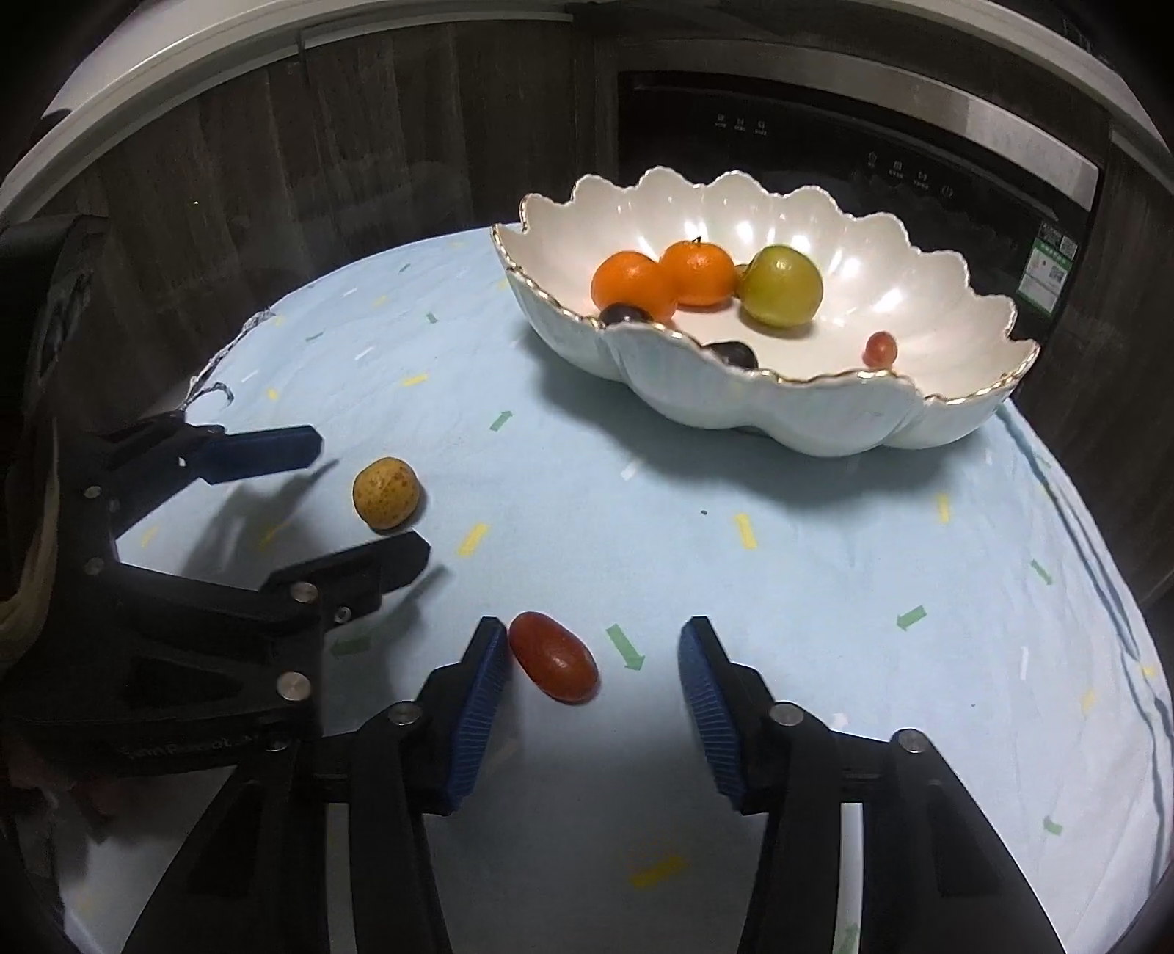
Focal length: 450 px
Which of the green fruit at column 780, row 285 or the red oval tomato at column 552, row 655 sits with a smaller gap to the image's lower border?
the red oval tomato
Would sliding the red oval tomato at column 552, row 655 a little rightward in the image bring it nearer to the green fruit at column 780, row 285?
yes
After a vertical flip of this frame, where would the green fruit at column 780, row 285 appear: right or left?
right
